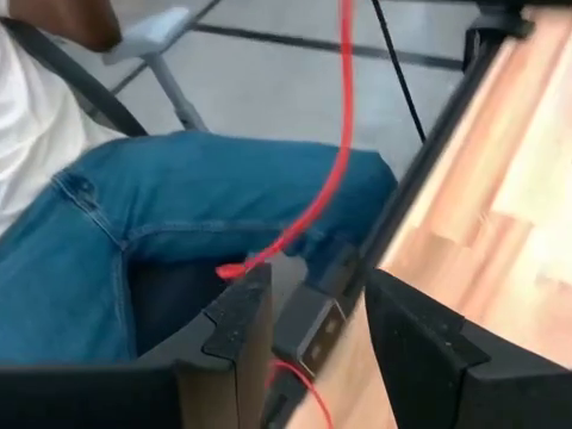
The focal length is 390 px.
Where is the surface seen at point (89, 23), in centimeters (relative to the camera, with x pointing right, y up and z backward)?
(-33.0, 32.1, -64.4)

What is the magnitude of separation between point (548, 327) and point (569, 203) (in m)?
0.099

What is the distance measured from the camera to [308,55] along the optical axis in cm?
178.0

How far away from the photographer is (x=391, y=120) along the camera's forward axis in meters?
1.406

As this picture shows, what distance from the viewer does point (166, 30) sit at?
0.608m

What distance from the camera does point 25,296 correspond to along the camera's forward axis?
485 mm

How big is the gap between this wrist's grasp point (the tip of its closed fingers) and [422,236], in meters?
0.210

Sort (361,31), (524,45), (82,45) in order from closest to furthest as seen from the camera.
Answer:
(524,45)
(82,45)
(361,31)

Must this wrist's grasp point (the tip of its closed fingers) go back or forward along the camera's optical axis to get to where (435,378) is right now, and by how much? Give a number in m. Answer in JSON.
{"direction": "back", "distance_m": 0.041}

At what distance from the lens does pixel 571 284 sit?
24.9 centimetres

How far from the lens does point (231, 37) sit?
2067 millimetres

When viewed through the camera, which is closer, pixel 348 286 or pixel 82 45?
pixel 348 286

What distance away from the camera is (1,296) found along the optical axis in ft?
1.599

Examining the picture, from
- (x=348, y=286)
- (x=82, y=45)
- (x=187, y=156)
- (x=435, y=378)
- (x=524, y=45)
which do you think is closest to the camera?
(x=435, y=378)

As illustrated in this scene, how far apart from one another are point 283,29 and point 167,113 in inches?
28.87

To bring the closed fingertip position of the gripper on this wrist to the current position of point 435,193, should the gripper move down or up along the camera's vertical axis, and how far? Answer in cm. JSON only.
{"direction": "up", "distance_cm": 3.6}

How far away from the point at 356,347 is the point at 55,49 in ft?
2.757

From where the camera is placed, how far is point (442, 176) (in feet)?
1.057

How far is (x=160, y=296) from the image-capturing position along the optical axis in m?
0.614

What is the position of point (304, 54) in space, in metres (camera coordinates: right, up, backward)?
(0.086, 0.745, -1.795)

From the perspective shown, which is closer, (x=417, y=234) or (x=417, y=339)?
(x=417, y=339)

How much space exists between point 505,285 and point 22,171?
2.235 ft

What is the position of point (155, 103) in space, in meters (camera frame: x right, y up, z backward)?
(-0.647, 0.552, -1.909)

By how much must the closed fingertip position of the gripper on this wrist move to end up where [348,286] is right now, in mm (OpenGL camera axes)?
(35, -34, -173)

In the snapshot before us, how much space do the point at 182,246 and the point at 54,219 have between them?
197mm

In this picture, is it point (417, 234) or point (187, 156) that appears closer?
point (417, 234)

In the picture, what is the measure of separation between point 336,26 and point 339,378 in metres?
1.896
